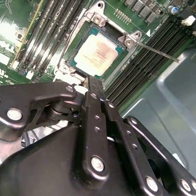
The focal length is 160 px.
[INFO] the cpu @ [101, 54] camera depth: 19.5 cm
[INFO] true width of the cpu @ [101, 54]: 4.3 cm
